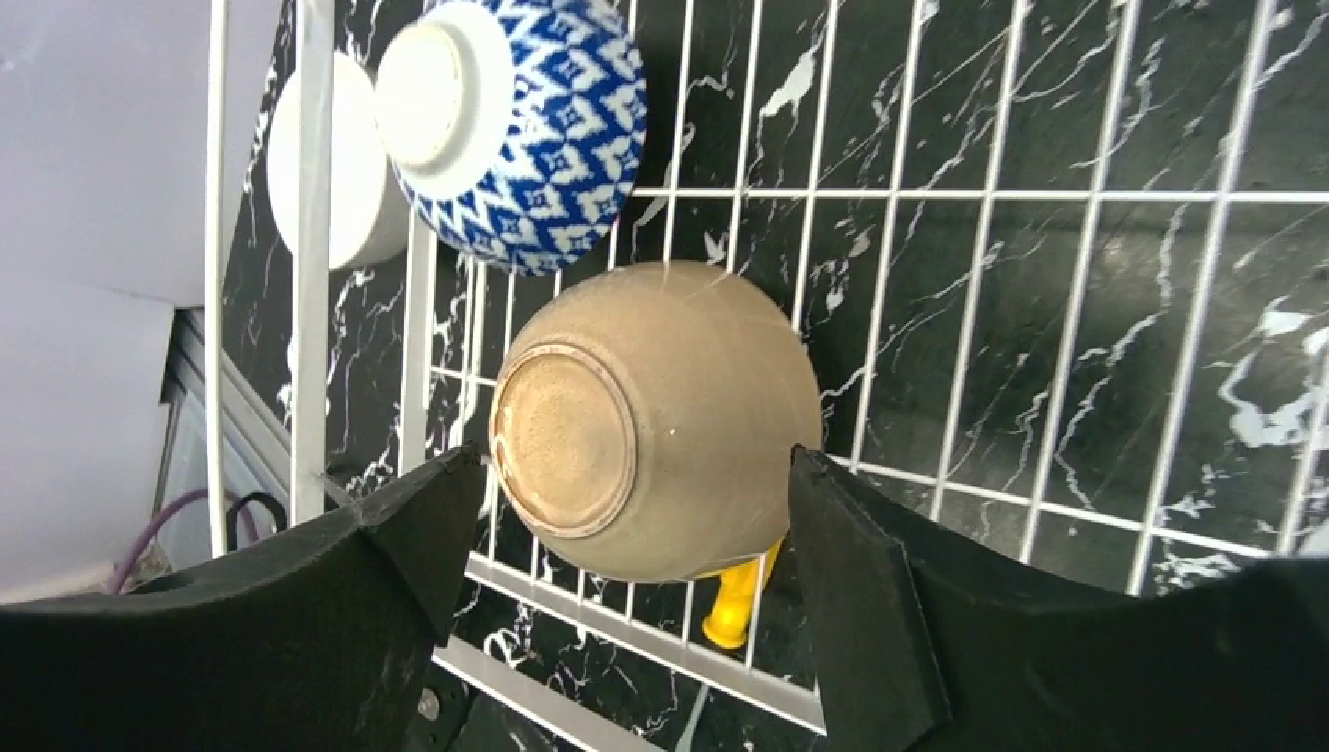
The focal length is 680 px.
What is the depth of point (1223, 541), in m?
0.201
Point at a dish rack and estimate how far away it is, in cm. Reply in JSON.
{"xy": [749, 688], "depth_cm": 26.6}
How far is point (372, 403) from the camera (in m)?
0.433
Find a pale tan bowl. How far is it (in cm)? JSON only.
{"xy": [657, 403], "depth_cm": 18.8}
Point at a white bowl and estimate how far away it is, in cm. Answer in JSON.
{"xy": [372, 210], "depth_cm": 33.1}
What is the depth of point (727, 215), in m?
0.284
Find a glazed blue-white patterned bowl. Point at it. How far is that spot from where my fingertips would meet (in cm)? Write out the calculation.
Where the fingertips would meet: pixel (629, 463), depth ≈ 14.9 cm
Glazed blue-white patterned bowl: pixel (510, 86), depth ≈ 22.4 cm
Forward = object depth − fingertip depth = 22.4 − 14.9 = 7.5 cm
Right of the fingertips ≈ -4.4 cm
Down from the fingertips ≈ -11.6 cm
Total distance = √(forward² + right² + down²) = √(7.5² + (-4.4)² + (-11.6)²) = 14.5 cm
